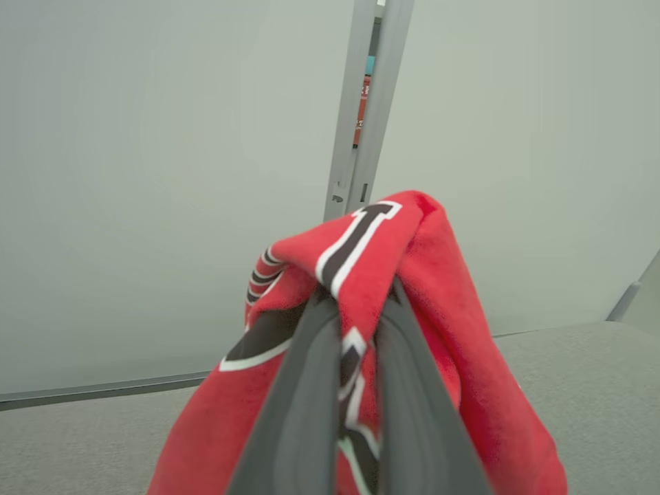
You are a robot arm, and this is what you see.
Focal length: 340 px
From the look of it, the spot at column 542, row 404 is 381 mm from the camera.
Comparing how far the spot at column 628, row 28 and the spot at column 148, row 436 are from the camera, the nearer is the spot at column 148, row 436.
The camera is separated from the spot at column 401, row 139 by 540 mm.
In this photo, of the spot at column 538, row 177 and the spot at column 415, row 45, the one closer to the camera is the spot at column 415, row 45.
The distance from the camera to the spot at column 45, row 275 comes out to 512 mm.
